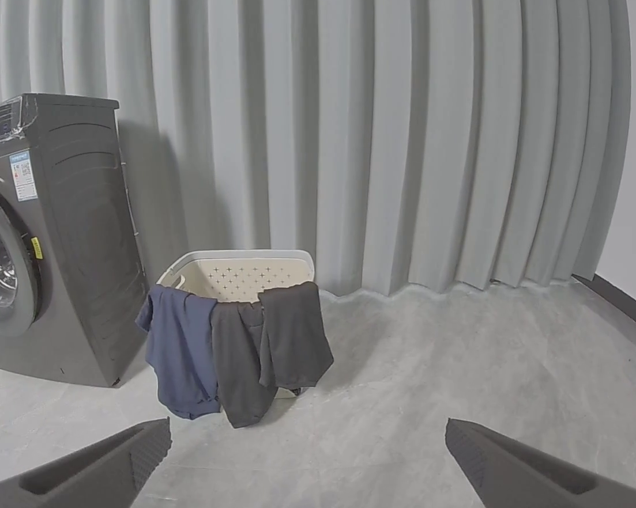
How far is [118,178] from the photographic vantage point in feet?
2.76

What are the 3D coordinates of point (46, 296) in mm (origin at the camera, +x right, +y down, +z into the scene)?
(-706, 103, 601)

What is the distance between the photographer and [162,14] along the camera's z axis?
2.657 ft

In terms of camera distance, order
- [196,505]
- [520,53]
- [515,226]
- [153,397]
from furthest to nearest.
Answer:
1. [515,226]
2. [520,53]
3. [153,397]
4. [196,505]

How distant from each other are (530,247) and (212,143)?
1.47 meters

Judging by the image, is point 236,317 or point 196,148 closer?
point 236,317

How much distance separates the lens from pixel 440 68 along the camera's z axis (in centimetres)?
100.6

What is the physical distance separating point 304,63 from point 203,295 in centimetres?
84.8

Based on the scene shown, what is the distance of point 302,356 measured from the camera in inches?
25.56

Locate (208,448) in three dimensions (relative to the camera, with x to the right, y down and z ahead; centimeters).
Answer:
(-26.2, 47.1, 61.1)

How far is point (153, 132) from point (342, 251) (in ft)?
2.86

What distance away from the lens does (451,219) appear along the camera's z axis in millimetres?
1177

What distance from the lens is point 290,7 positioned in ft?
2.73

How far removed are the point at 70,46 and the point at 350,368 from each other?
1547mm

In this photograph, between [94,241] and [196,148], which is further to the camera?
[196,148]

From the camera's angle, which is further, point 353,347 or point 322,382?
point 353,347

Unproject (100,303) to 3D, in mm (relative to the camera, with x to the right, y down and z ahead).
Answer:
(-626, 136, 733)

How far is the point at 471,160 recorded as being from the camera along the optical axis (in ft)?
3.62

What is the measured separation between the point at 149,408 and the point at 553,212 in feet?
5.94

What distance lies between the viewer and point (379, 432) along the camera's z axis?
675mm

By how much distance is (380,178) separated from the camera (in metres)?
1.14

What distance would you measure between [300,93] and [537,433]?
1258 mm

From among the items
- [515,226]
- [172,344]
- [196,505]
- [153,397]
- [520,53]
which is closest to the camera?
[196,505]
